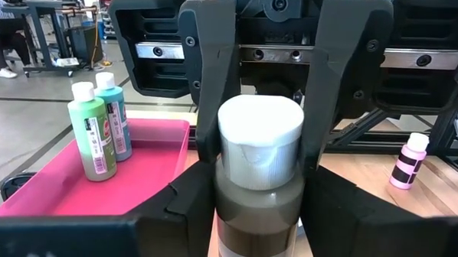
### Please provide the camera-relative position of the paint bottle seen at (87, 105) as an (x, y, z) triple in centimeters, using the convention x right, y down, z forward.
(-21.3, -2.4, 36.4)

